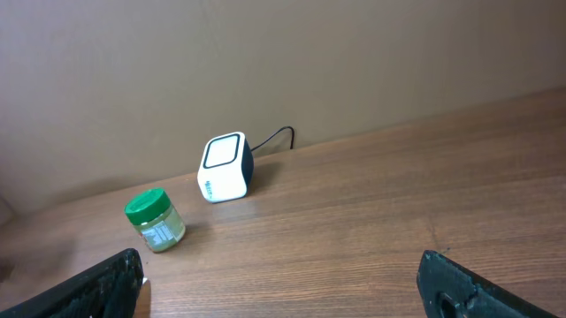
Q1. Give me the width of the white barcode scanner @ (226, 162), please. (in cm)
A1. 10.6 cm, roughly.

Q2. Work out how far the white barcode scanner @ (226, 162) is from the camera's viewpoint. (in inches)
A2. It's roughly 20.6 in from the lens.

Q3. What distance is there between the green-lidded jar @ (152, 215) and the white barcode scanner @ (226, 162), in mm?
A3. It's about 154 mm.

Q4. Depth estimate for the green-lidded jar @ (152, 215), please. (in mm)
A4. I'd say 428 mm.

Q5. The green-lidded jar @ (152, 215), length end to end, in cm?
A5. Around 9.5 cm long.

